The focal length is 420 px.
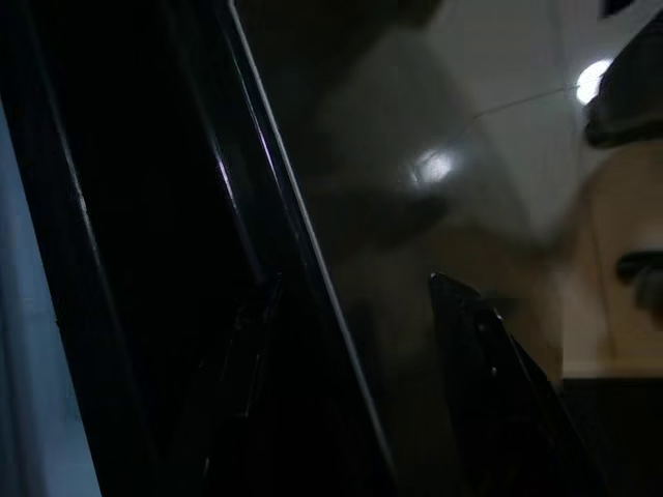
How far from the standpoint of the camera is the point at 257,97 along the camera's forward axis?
11.2 cm

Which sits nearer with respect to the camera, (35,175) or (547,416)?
(547,416)

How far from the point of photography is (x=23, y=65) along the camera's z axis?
10.0 centimetres

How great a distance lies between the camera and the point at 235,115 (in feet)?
0.37

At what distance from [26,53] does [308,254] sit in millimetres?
83

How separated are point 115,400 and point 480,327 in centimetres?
7.6

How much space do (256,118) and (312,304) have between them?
5.1 centimetres

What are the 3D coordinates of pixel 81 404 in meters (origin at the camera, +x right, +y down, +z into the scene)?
(-0.054, 0.033, 0.089)

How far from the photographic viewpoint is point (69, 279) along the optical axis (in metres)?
0.09

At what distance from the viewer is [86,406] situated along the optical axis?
89 millimetres

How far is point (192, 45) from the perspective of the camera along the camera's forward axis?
11.6 cm

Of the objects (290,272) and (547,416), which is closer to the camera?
(547,416)

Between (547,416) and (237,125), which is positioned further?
(237,125)

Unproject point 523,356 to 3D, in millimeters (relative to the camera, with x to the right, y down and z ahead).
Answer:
(35, 20, 78)

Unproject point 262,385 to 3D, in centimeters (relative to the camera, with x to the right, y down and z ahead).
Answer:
(-1.3, 2.5, 7.7)

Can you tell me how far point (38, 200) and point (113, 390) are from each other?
4.8 cm

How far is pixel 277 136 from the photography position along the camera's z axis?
112 mm

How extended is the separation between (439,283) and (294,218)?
0.132 feet

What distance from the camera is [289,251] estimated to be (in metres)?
0.11

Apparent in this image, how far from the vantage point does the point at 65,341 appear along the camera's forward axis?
9.3 cm
